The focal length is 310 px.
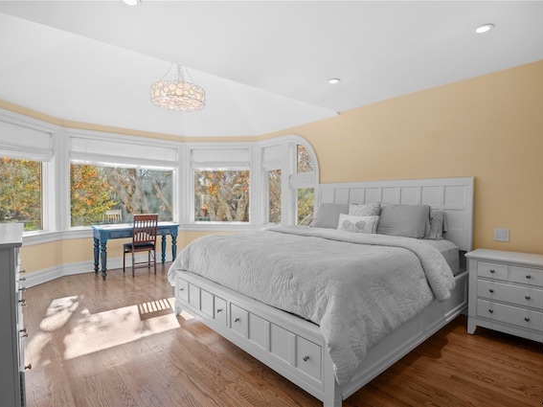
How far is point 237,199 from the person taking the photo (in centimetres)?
585

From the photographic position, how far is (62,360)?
2248 mm

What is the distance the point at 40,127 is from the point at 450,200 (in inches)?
206

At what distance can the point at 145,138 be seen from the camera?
5348 mm

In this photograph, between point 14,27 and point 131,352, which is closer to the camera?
point 131,352

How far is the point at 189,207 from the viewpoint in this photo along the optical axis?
5.84 m

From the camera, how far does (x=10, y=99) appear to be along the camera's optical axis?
3.71 meters

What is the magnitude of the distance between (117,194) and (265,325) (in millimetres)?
4212

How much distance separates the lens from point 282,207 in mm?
5164

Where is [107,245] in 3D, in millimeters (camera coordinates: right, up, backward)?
(-2677, -689, -5007)

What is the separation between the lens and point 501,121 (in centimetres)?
293

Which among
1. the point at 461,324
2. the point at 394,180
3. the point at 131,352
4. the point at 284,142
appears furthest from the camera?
the point at 284,142

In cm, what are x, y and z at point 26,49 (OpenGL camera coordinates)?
(-263, 166, -329)

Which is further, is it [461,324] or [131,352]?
[461,324]

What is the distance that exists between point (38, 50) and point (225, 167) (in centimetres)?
312

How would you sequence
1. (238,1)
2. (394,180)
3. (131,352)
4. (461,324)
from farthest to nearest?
(394,180)
(461,324)
(131,352)
(238,1)

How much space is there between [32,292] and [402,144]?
4878 mm

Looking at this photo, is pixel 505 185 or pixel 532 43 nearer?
pixel 532 43

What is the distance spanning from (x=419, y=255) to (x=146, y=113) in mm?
4574

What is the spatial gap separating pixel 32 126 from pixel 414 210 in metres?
4.84

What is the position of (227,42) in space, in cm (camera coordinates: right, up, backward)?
(-35, 126, -241)

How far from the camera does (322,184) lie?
455cm

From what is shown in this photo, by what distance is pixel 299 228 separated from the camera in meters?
3.64
